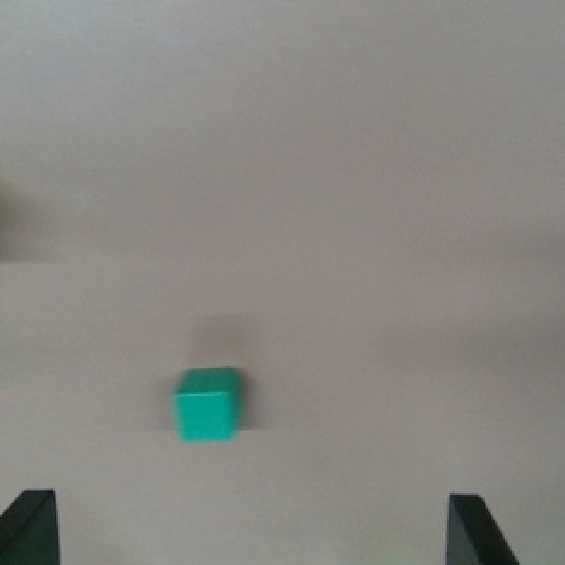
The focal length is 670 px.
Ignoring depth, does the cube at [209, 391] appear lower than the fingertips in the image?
No.
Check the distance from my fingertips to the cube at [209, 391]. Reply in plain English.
Straight-line range from the fingertips to the cube at [209, 391]: 42.6 cm.
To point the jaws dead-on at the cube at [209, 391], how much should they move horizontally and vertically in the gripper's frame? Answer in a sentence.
To center the cube at [209, 391] on the tool axis, the gripper moves 6.8 cm to the left and 9.5 cm down.
